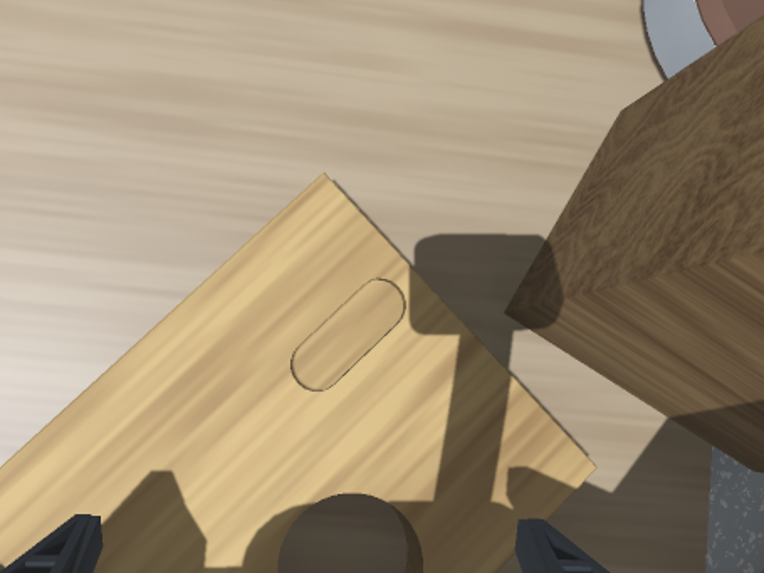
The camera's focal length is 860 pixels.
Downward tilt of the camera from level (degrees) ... 77°
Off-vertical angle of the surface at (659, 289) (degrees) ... 0°
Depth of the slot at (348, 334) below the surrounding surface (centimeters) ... 0.4 cm
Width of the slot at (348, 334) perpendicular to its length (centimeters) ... 1.4 cm
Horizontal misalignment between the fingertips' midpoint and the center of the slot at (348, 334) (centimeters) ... 4.6 cm
